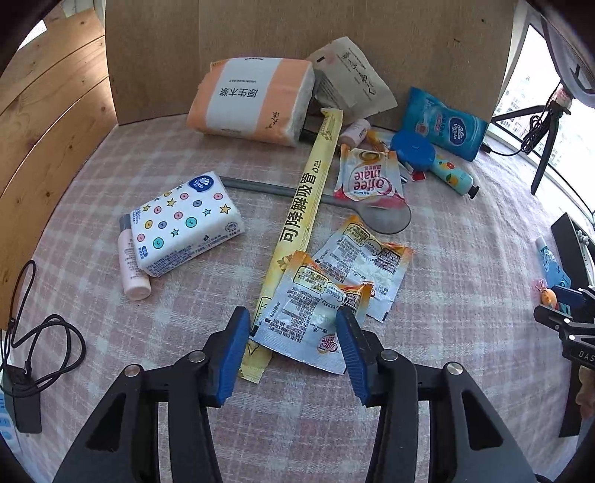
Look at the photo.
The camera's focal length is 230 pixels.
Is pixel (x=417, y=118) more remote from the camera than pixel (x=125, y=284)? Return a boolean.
True
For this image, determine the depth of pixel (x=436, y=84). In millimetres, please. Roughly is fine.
It's roughly 171 mm from the lens.
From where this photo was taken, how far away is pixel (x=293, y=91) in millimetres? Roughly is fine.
I'd estimate 159 mm.
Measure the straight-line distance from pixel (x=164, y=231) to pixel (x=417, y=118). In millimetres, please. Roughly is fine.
It's about 279 mm.
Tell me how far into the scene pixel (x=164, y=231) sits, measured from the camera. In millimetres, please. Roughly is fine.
Pixel (x=164, y=231) sits about 128 mm away.
